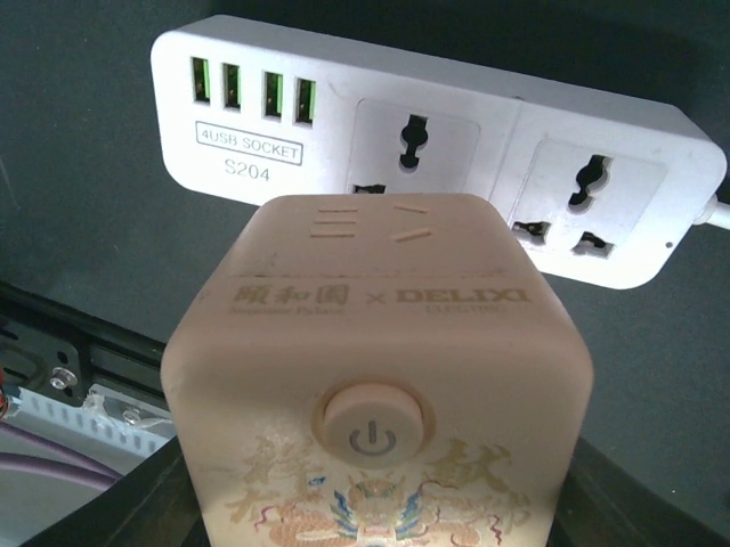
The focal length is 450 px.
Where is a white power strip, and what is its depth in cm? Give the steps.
Position in the image: (599, 177)
Opposite edges: (155, 92), (702, 209)
Size in the image = sqrt((702 - 155)^2 + (209 - 92)^2) = 559 px
Real size: about 15.6 cm
Distance = focal length * real size / size in the image = 450 * 15.6 / 559 = 12.6 cm
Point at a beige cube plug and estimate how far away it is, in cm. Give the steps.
Position in the image: (379, 370)
Opposite edges: (162, 370), (591, 370)
Size in the image = 591 - 162 = 429 px
Real size: about 5.6 cm
Distance = focal length * real size / size in the image = 450 * 5.6 / 429 = 5.9 cm
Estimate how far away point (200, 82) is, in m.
0.129
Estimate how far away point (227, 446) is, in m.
0.063
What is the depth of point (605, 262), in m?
0.131
